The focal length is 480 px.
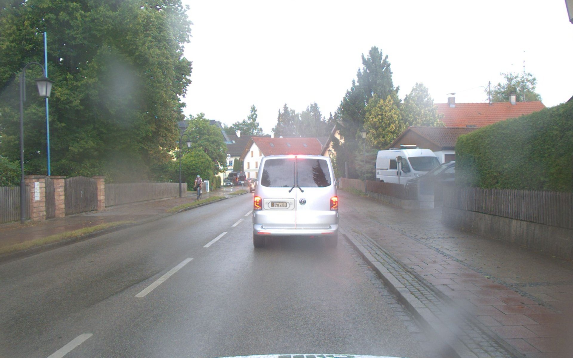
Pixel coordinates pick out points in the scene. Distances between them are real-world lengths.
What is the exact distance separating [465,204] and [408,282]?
7.14 metres

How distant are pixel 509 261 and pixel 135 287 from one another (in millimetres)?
5883

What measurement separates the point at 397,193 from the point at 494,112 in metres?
25.2

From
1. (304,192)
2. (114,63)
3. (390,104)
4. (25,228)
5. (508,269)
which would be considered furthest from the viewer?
(390,104)

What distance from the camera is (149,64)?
2107cm

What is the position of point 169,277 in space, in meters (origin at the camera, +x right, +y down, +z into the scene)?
(-1.86, 1.48, 7.35)

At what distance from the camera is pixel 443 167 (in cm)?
2193

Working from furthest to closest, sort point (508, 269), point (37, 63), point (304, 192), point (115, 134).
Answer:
1. point (115, 134)
2. point (37, 63)
3. point (304, 192)
4. point (508, 269)

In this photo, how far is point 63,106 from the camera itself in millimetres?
18668

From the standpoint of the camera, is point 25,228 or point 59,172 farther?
point 59,172

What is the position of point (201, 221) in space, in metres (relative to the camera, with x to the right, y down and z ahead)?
(-3.15, 1.54, 16.99)

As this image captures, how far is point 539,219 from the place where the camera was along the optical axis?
911cm

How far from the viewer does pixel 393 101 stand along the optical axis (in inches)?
1397

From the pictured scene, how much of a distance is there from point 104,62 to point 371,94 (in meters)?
25.6

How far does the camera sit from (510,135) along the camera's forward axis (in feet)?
33.5

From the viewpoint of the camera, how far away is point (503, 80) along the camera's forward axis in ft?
253

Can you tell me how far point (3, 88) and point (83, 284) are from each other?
1695cm

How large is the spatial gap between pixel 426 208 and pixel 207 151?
45.9 m

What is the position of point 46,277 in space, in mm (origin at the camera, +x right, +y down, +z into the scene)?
(-3751, 1475, 7390)

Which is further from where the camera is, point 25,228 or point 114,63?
point 114,63

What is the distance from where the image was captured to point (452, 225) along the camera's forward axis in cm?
1360

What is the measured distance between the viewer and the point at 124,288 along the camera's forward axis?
6773 millimetres
